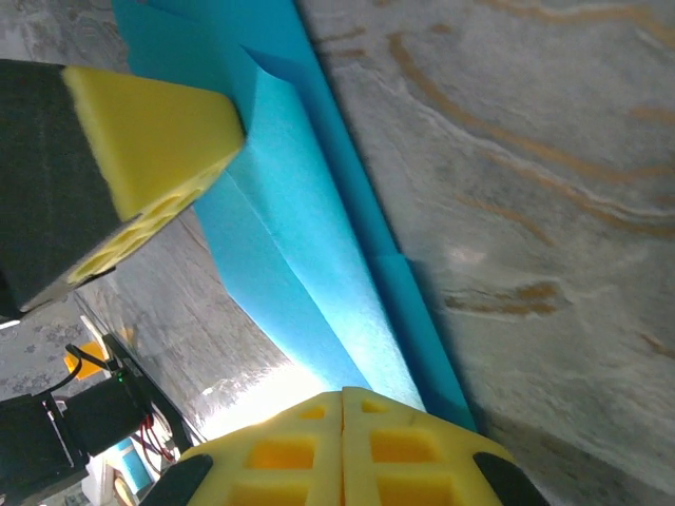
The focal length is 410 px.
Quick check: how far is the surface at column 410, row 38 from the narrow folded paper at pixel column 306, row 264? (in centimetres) 6.2
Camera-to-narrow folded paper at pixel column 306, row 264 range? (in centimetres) 11.2
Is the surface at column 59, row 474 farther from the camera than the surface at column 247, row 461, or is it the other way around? surface at column 59, row 474
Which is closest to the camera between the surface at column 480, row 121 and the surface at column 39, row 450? surface at column 480, row 121
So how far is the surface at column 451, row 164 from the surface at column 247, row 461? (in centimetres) 6.0
